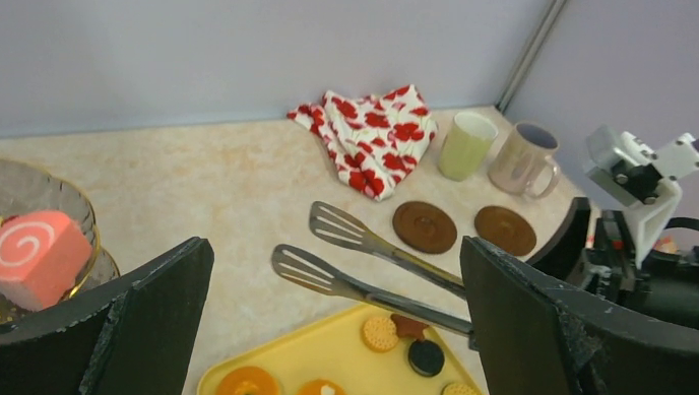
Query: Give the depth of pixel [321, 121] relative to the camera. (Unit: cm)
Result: about 86.4 centimeters
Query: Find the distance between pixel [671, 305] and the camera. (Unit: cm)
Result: about 27.0 centimeters
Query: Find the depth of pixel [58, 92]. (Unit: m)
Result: about 0.682 meters
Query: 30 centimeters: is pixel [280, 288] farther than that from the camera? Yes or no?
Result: yes
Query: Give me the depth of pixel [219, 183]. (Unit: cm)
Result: about 70.7 centimeters
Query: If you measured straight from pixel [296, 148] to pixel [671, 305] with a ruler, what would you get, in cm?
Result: about 63.9 centimeters
